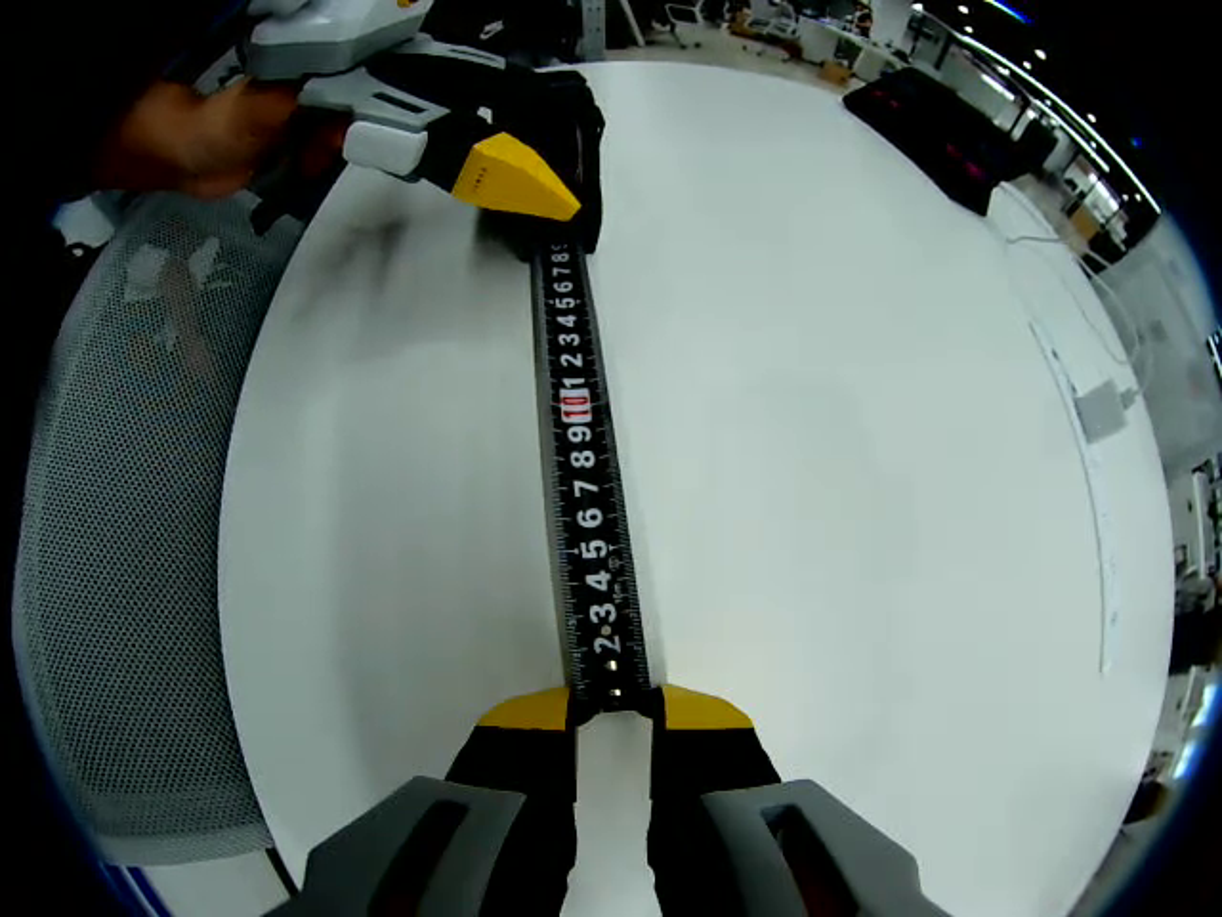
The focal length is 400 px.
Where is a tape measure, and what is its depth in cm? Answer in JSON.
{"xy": [587, 520], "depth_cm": 12.1}
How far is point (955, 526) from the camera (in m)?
0.136
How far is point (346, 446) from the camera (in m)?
0.147
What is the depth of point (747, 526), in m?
0.137
